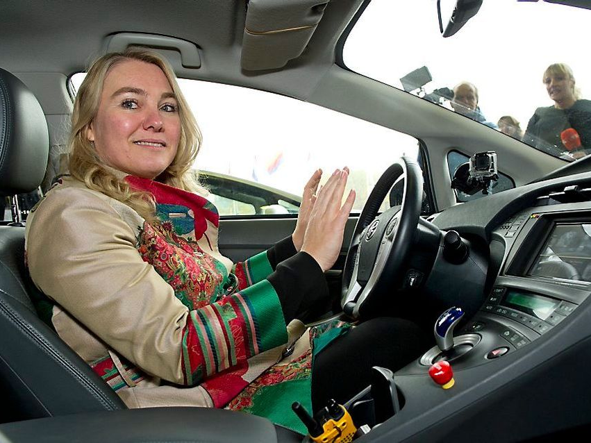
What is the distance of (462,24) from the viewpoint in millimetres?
1764

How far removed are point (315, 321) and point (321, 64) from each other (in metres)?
0.93

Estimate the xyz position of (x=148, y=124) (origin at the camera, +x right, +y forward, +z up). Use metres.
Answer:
(-0.37, 1.43, 0.24)

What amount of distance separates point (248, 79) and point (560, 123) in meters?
1.12

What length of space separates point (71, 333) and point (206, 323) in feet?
1.00

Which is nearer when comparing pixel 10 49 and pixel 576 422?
pixel 576 422

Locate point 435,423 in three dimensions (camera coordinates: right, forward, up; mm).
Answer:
(229, 940, -333)

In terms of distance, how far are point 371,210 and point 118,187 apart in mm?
787

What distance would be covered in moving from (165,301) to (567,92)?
1.47 metres

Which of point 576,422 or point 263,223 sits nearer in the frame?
point 576,422

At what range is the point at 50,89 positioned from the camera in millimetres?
2174

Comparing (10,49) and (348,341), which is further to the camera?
(10,49)

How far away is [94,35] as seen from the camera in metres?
2.00

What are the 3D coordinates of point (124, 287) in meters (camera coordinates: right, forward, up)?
(-0.31, 1.02, -0.12)

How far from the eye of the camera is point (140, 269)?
106 cm

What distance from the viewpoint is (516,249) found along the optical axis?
1.26m

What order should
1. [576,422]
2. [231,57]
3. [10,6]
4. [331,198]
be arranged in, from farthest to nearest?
[231,57] → [10,6] → [331,198] → [576,422]

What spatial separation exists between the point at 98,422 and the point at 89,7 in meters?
1.47

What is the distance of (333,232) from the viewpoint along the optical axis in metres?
1.23

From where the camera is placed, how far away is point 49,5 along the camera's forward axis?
179cm

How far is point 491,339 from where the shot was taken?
105cm

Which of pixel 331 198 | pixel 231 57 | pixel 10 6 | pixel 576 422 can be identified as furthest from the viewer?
pixel 231 57

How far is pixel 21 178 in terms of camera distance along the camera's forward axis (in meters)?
1.37
